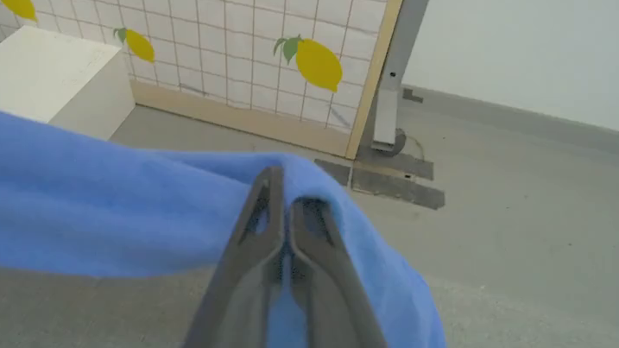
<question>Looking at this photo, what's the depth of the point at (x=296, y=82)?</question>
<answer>72.2cm</answer>
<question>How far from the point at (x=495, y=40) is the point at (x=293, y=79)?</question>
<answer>38.3cm</answer>
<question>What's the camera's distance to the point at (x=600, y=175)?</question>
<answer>88.2cm</answer>
